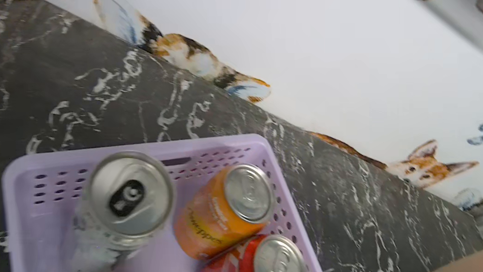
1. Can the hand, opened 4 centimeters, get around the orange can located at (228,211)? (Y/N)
N
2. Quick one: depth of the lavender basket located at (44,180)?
Its depth is about 24.8 centimeters.
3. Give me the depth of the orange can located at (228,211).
Somewhere near 26.6 centimeters.
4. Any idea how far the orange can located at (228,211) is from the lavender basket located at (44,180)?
My estimate is 15.0 centimeters.
